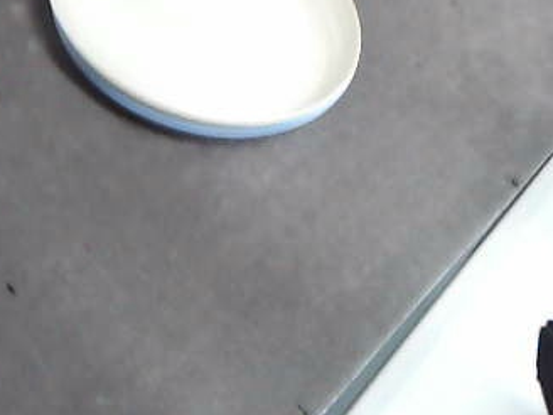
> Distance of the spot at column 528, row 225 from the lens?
49.6 centimetres
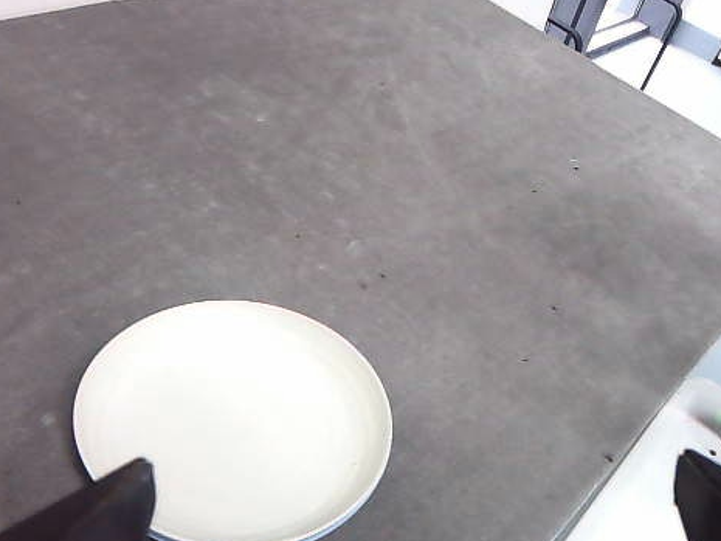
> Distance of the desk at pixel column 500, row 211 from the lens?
74.7 centimetres
